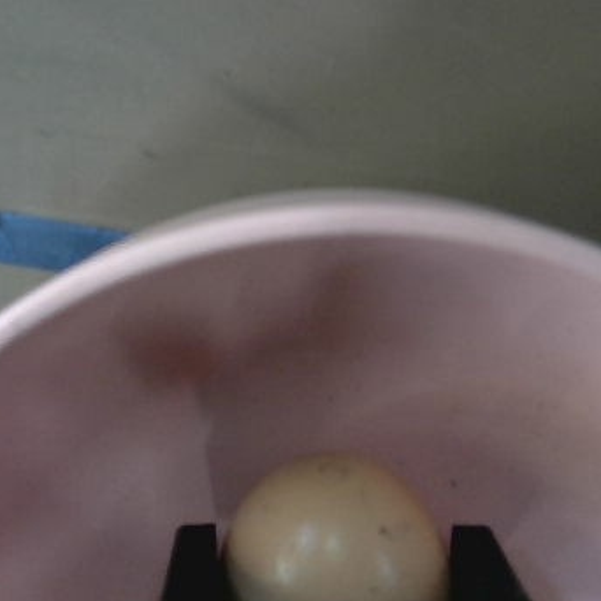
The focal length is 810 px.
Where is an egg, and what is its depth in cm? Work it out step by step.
Location: (338, 561)
Opposite edges: (228, 582), (448, 574)
Size in the image = sqrt((448 - 228)^2 + (582 - 574)^2) = 220 px
Physical size: about 3.6 cm
Distance = focal length * physical size / size in the image = 810 * 3.6 / 220 = 13.3 cm
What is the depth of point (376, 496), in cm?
13.4
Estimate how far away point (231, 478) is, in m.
0.156
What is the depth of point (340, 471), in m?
0.137
